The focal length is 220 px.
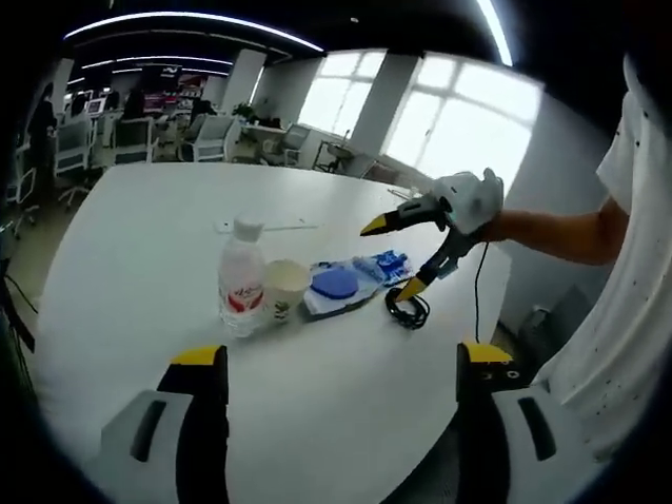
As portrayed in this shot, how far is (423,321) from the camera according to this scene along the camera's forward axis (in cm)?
43.2

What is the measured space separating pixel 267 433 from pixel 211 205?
0.57 meters

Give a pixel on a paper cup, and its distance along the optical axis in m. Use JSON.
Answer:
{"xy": [285, 289], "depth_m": 0.286}

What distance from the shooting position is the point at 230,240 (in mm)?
217

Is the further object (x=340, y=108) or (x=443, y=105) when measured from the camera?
(x=340, y=108)

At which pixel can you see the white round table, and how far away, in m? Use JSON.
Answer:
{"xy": [157, 231], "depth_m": 0.379}

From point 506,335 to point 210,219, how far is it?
263.1 cm

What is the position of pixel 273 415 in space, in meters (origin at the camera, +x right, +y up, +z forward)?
(-0.076, -0.195, 0.204)

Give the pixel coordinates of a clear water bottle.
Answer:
[242, 278]

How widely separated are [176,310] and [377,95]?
11.297 feet

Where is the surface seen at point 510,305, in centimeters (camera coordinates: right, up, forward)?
(180.6, -56.2, 173.0)

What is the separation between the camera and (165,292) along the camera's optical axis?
0.28 metres

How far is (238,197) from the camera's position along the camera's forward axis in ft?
2.12

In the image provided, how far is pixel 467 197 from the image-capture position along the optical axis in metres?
0.21

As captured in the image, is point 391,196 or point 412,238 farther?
point 391,196

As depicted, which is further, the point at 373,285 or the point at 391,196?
the point at 391,196

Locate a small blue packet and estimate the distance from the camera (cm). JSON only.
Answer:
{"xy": [383, 265], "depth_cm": 53.2}

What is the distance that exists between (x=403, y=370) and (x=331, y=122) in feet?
13.04

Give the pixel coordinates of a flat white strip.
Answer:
[262,225]

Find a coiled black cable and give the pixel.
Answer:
[408, 307]

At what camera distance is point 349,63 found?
292.8 centimetres

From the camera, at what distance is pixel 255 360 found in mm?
261

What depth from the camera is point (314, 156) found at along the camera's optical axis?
324.0 cm
